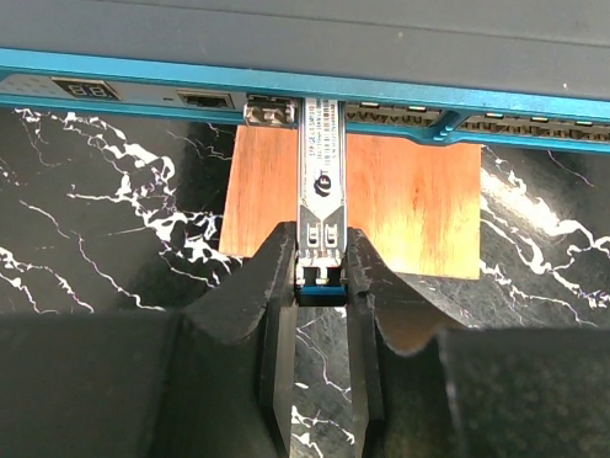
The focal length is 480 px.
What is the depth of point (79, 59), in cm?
12.1
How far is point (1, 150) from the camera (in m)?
0.41
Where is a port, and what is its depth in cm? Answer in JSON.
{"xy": [198, 99], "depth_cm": 14.8}
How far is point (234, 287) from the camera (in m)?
0.09
